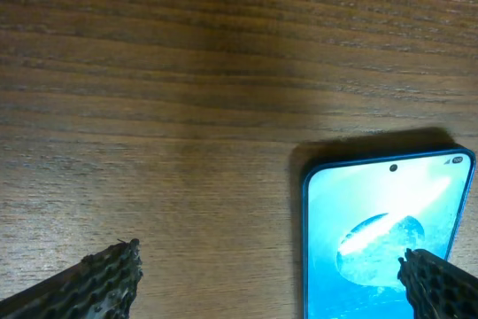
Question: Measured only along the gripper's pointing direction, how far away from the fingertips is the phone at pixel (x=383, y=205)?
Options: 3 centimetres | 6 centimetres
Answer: 3 centimetres

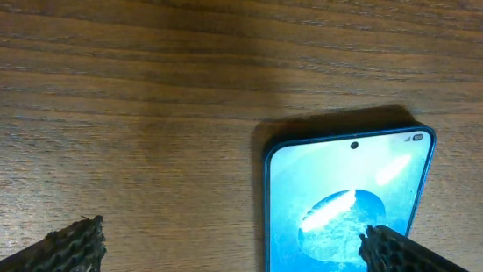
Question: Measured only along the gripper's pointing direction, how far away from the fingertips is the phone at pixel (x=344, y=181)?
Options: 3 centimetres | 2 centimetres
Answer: 3 centimetres

